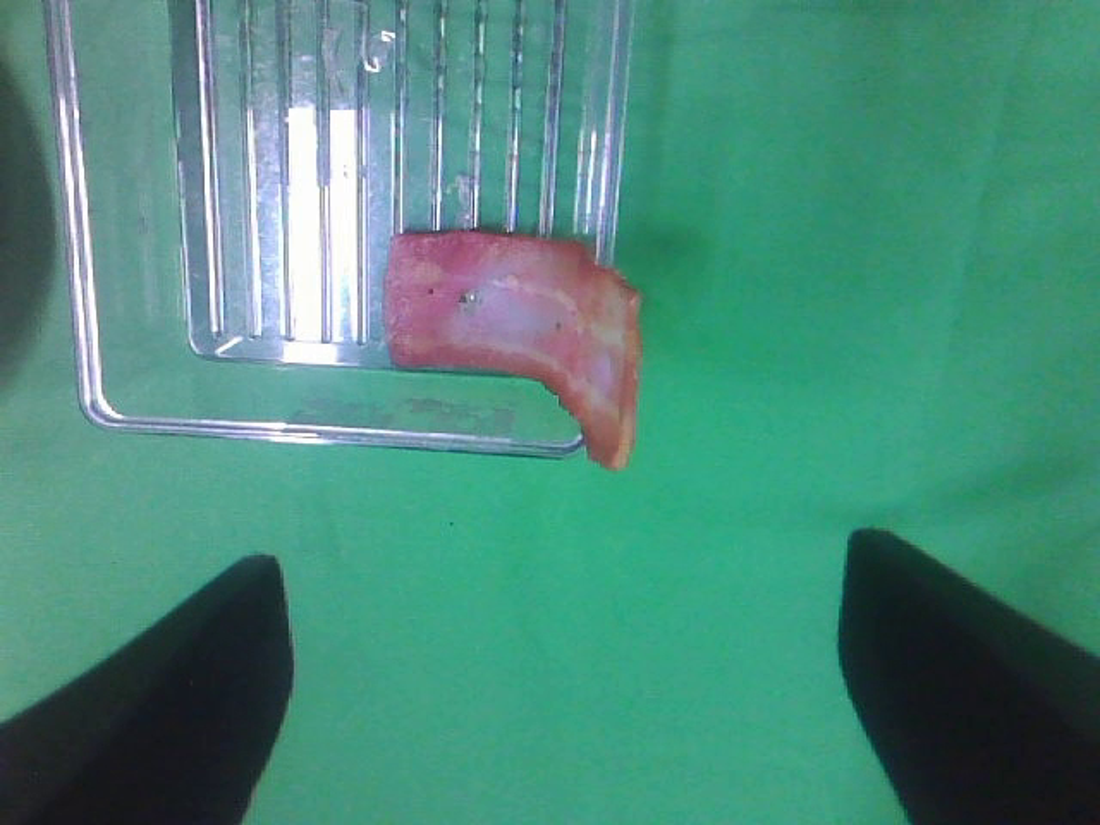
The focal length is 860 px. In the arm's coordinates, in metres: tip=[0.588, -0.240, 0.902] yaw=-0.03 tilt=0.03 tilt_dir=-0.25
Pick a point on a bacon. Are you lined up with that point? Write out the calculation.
Bacon: pixel (513, 305)
Going straight down, the gripper lands at: (525, 310)
Error right in the picture ≈ -0.004 m
Error up in the picture ≈ 0.001 m
Picture right, in the arm's axes = (cos(yaw), sin(yaw)) = (cos(-0.03), sin(-0.03)) = (1.000, -0.030)
Picture up, in the arm's axes = (-sin(yaw), cos(yaw)) = (0.030, 1.000)
Move = error right × picture right + error up × picture up = -0.004 × (1.000, -0.030) + 0.001 × (0.030, 1.000) = (-0.004, 0.001) m
Goal = tip + move = (0.588, -0.240) + (-0.004, 0.001) = (0.584, -0.239) m
Distance to move = √((-0.004)² + 0.001²) = 0.004 m
Lined up (within 0.02 m)? 0.004 < 0.02, so yes
